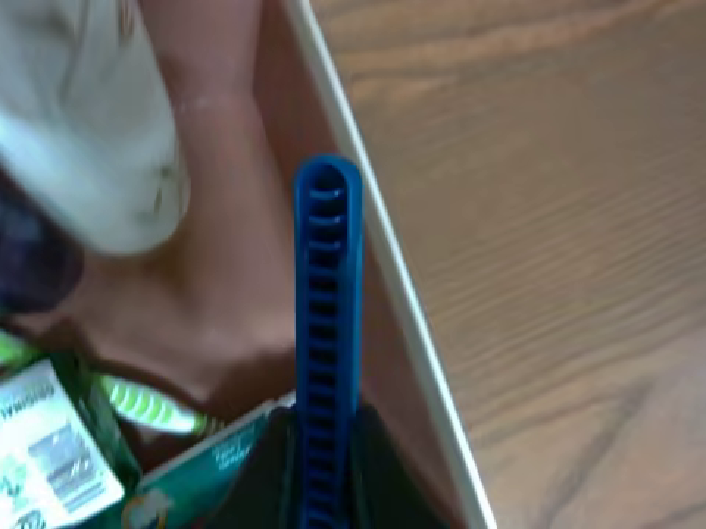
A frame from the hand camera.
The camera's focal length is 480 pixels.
Is the point at <556, 21> in excess of 500 millimetres from the lens? (yes/no) Answer: No.
Estimate the distance from the camera to the point at <642, 171>. Roughly is fine. Say it as you would aloud. Answer: Two hundred seventy-three millimetres.
Can you tell how far the point at <577, 231> is from the camera? Roughly is fine. Say it as you would aloud. Answer: Two hundred fifty-five millimetres.
What distance separates the point at <280, 353> from the camera? Roughly is fine. Say it as you would aloud. Answer: One hundred ninety-eight millimetres.
How much farther away does the point at <484, 284> sit than the point at <72, 492>? Roughly is fine. Say it as you would aloud. Answer: Ninety-five millimetres.
